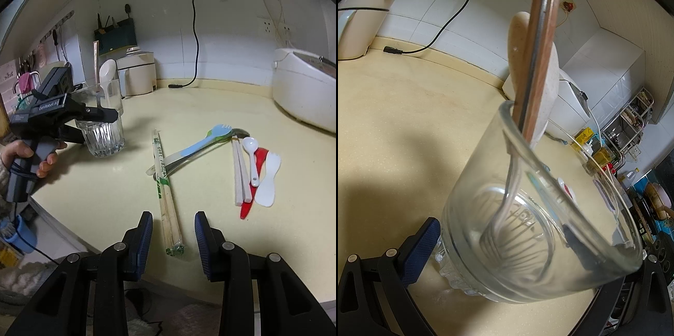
depth of the small white spoon near (252,160) = 0.179 m
the metal spoon near (240,133) observed depth = 0.238 m
line length the blue spork near (200,145) to the wooden-handled utensil near (95,65) = 0.225 m
